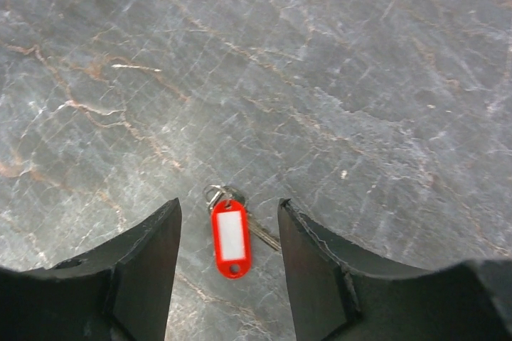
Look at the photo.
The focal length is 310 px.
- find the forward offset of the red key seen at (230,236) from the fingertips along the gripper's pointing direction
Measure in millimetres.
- 7 millimeters
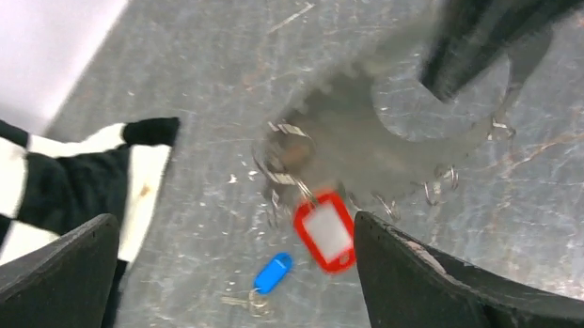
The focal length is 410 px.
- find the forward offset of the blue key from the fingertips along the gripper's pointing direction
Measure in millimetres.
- 99 millimeters
